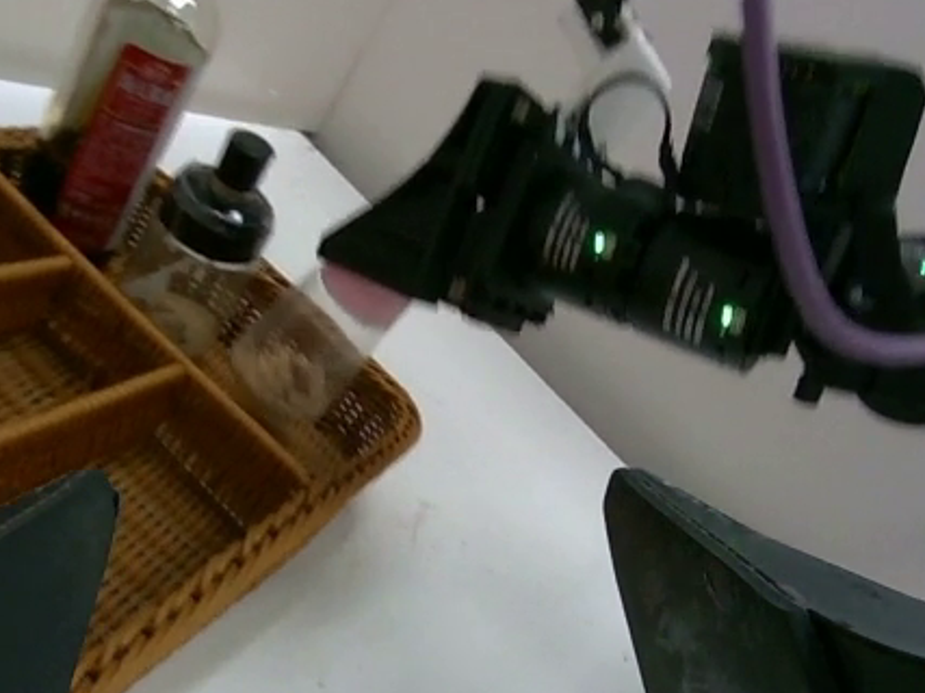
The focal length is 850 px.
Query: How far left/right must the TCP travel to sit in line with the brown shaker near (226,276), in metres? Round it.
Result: 0.08 metres to the left
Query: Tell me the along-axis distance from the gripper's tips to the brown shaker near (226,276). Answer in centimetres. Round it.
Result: 25 centimetres
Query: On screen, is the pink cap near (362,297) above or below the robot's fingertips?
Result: above
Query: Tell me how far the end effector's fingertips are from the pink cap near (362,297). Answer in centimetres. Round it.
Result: 27 centimetres
